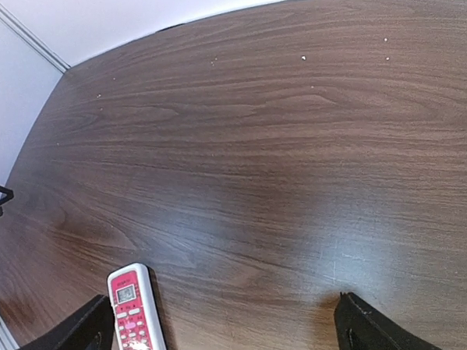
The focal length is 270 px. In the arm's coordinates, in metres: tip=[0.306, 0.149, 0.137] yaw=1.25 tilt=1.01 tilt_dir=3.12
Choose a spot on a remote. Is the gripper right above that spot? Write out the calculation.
Remote: pixel (140, 338)
Going straight down, the gripper lands at: (291, 310)
Offset right in the image ≈ -0.144 m
Offset up in the image ≈ -0.030 m
Image right, in the arm's axes = (cos(yaw), sin(yaw)) = (cos(1.25), sin(1.25)) = (0.315, 0.949)
Image up, in the arm's axes = (-sin(yaw), cos(yaw)) = (-0.949, 0.315)
Move = offset right × image right + offset up × image up = -0.144 × (0.315, 0.949) + (-0.030) × (-0.949, 0.315) = (-0.017, -0.146) m
Target = tip + move = (0.306, 0.149) + (-0.017, -0.146) = (0.289, 0.003) m
Length of the move = √((-0.017)² + (-0.146)²) = 0.147 m
Lined up (within 0.02 m)? 0.147 ≥ 0.02, so no
